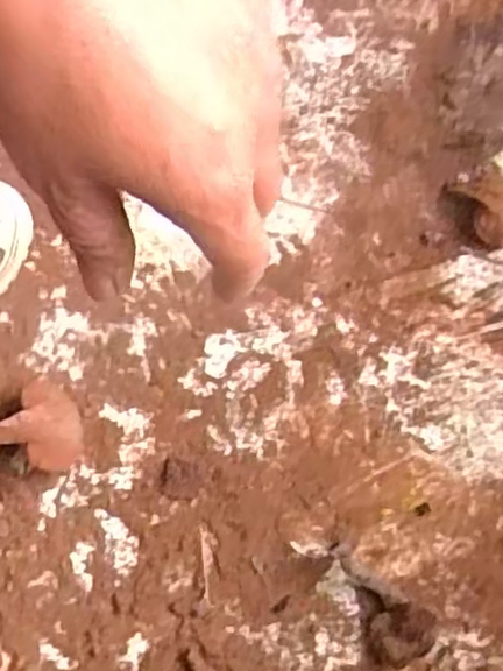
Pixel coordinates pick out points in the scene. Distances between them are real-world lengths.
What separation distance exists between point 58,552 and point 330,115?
381mm

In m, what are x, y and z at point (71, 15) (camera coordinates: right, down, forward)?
(-0.038, -0.067, 0.170)

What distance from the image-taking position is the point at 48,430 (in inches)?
21.10

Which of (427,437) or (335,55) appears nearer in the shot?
(427,437)

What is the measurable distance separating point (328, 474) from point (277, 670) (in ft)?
0.442

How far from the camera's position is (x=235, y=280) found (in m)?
0.255

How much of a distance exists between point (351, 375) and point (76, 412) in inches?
7.75

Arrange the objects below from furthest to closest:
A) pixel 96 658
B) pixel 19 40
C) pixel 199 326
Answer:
pixel 199 326 > pixel 96 658 > pixel 19 40

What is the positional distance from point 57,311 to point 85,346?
3.4 centimetres

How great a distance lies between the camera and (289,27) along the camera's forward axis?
2.146 ft

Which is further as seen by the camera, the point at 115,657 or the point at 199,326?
the point at 199,326

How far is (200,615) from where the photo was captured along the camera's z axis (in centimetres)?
54.9

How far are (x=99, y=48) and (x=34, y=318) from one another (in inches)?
17.14

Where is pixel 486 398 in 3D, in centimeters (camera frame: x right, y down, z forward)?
(16.3, 4.6, 59.9)

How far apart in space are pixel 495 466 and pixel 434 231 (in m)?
0.174

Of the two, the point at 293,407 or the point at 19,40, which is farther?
the point at 293,407

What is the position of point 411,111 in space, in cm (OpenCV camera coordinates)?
(11.9, -17.0, 64.4)

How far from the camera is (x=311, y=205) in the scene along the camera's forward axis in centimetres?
62.2

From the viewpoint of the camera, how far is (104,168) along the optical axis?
19.9cm

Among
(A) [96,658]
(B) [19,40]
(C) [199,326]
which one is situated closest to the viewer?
(B) [19,40]

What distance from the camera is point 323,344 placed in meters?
0.598

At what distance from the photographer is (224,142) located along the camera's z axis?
203mm

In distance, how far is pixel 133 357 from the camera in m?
0.586
